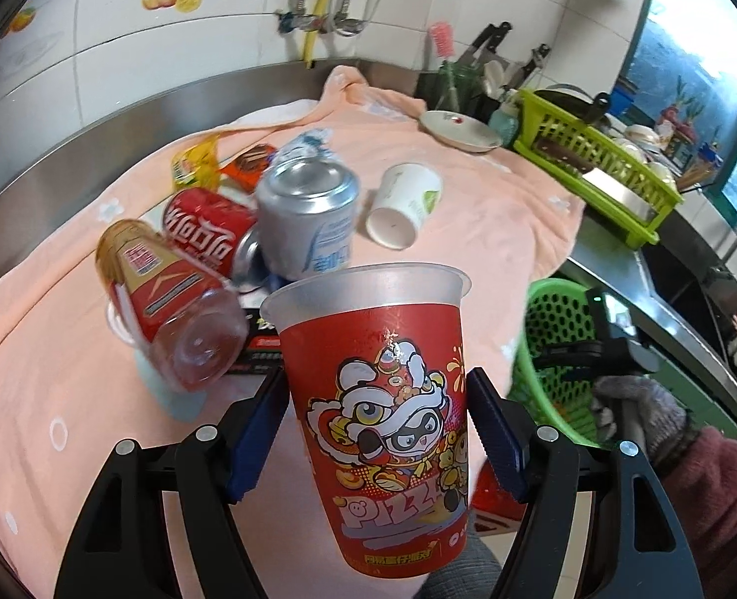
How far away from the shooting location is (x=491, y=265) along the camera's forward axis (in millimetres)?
327

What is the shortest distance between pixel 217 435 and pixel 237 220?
0.583 feet

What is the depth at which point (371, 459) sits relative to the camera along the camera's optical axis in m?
0.09

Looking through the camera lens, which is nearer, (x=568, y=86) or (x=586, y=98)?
(x=586, y=98)

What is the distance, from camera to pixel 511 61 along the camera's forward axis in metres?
0.58

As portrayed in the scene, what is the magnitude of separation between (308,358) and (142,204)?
34.6 centimetres

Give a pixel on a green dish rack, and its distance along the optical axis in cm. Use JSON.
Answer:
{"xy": [599, 166], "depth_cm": 43.0}

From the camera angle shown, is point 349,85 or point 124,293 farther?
point 349,85

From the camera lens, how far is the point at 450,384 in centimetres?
9.6

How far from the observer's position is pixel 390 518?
3.26 inches

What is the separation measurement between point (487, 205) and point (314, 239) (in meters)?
0.32

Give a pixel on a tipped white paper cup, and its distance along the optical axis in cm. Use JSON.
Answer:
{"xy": [405, 205], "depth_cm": 27.6}

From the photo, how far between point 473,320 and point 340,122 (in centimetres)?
46.2

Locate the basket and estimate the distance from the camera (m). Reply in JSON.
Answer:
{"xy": [554, 319], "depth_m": 0.438}

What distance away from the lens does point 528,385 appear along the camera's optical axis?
0.28m

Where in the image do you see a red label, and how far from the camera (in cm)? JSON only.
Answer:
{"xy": [172, 304], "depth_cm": 12.9}

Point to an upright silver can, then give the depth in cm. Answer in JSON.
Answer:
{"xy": [308, 215], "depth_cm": 16.0}

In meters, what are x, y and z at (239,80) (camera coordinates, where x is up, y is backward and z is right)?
(0.353, -0.372, -0.213)

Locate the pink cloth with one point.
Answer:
[53, 369]

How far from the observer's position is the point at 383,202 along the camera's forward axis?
0.28 meters

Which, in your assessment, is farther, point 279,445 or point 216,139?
point 216,139

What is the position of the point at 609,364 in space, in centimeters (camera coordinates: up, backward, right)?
(-7.0, -24.4, 25.3)

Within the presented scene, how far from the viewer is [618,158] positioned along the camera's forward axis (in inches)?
15.42
